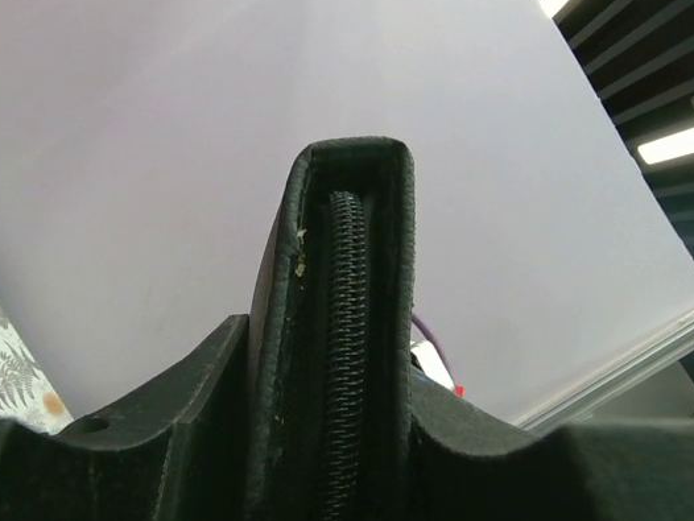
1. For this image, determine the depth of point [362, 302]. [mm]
I'd estimate 93 mm.
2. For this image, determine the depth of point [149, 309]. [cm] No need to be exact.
I'd estimate 81 cm.
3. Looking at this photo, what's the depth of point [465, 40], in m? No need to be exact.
Roughly 0.79 m from the viewpoint.
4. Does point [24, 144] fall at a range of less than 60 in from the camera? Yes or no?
Yes
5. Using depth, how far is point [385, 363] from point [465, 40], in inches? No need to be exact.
I get 32 in.
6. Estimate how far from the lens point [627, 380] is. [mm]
806 mm, roughly.
